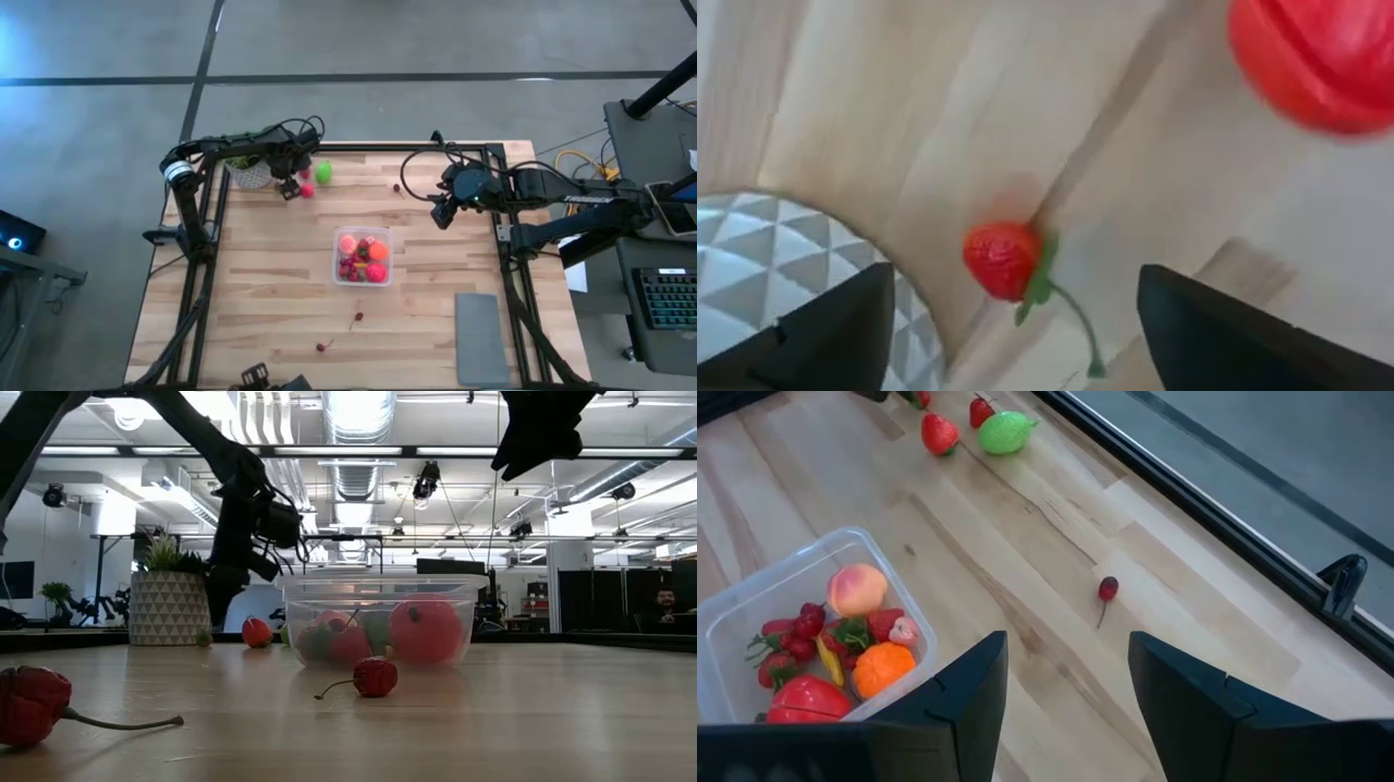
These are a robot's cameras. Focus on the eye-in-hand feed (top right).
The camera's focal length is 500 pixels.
Prompt: how much further does the gripper need to advance to be level with the tiny strawberry at pixel (1001, 258)
a) 2.5 cm
b) 4.3 cm
Response: a) 2.5 cm

